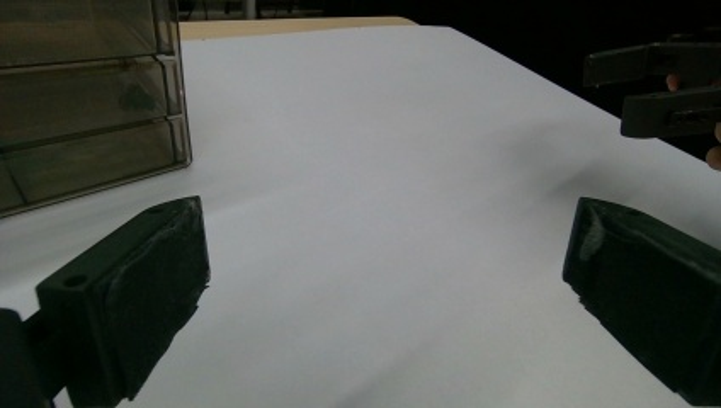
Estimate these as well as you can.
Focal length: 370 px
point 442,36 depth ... 53.8 cm
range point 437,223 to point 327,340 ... 11.0 cm
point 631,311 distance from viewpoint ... 7.5 cm
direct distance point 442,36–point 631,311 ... 53.9 cm
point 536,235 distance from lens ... 25.5 cm
